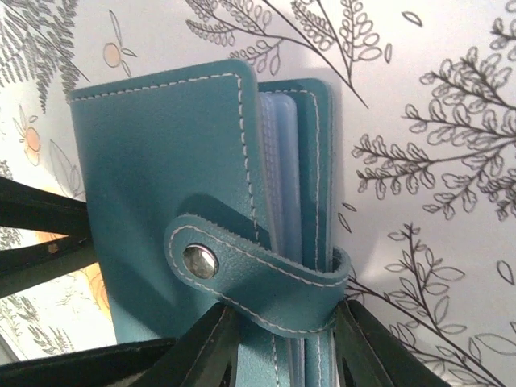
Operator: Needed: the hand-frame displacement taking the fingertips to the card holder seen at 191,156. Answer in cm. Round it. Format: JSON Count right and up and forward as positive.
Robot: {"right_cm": -2, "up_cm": 4, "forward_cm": 1}
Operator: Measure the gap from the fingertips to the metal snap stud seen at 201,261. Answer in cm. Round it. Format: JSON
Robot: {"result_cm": 3}
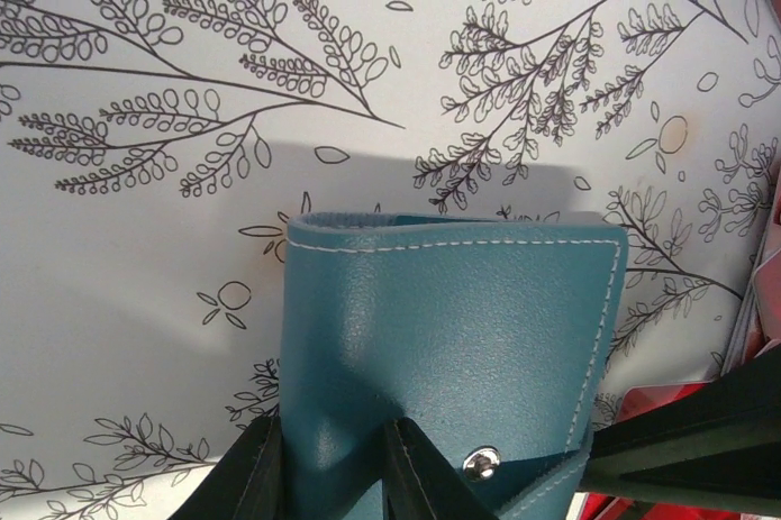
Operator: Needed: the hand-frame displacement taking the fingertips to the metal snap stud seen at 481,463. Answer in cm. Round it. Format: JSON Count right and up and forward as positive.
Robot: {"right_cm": 3, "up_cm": -1, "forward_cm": 0}
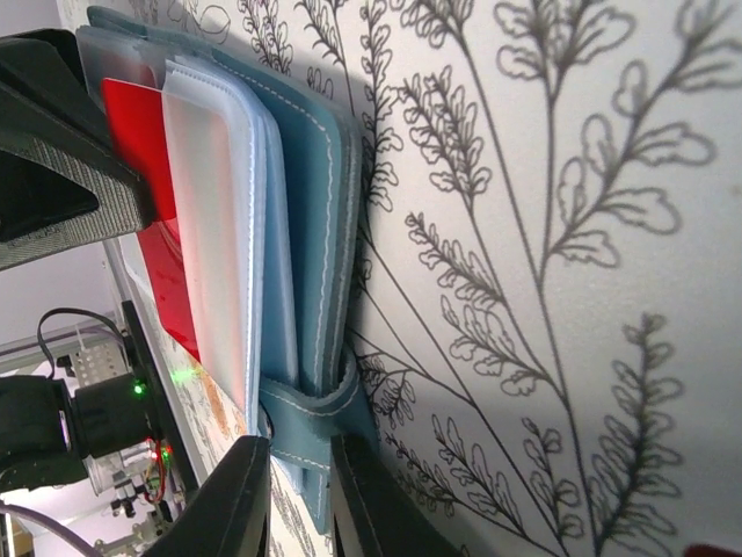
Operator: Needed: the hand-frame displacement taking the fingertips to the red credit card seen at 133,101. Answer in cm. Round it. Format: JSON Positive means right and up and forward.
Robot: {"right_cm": -5, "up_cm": 6, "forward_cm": 6}
